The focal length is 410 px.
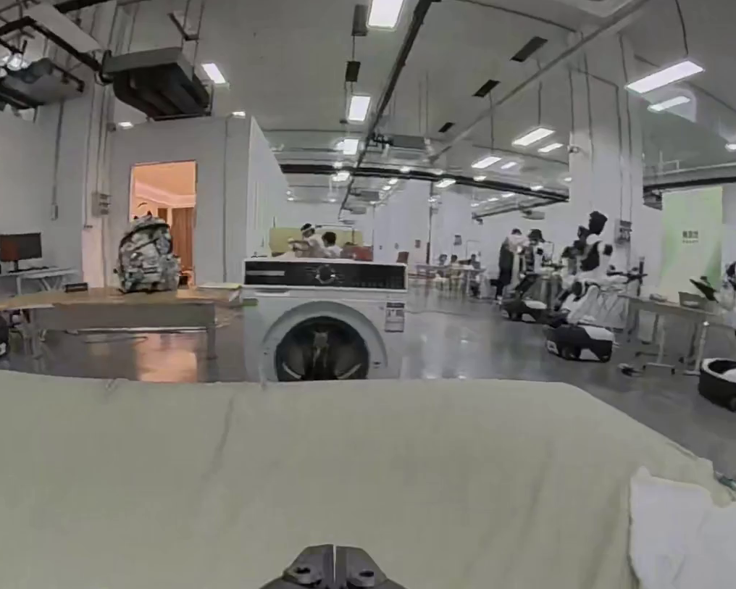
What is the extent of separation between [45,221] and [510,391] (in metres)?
6.54

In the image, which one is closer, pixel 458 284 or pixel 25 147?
pixel 25 147

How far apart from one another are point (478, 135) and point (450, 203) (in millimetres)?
1692

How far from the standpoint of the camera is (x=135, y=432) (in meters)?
0.58

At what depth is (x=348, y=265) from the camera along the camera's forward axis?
143.6cm

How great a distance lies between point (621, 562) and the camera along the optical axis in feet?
1.08

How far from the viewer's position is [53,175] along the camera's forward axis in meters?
4.84

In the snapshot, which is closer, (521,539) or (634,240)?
(521,539)

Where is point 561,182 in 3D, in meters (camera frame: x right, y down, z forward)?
(3.890, -2.371, 7.681)

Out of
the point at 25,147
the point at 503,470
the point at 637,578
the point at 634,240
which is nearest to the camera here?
the point at 637,578

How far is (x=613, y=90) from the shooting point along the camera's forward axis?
224.58 inches

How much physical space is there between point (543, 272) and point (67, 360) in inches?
261.15

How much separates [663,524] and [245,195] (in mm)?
6416

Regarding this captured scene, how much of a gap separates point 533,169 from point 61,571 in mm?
8798

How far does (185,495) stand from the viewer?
1.398ft

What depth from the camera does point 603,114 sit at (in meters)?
5.79

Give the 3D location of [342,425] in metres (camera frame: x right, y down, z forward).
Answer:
(-0.043, 0.223, 0.676)

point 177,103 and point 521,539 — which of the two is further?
point 177,103

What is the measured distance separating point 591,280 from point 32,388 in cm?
447.0

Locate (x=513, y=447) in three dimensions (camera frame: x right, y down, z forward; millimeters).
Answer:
(244, 241, 617)

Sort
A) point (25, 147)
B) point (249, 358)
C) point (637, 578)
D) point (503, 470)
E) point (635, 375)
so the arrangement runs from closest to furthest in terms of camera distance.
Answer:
point (637, 578), point (503, 470), point (249, 358), point (635, 375), point (25, 147)

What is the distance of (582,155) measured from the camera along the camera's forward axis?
6096mm

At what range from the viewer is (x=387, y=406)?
0.78 metres
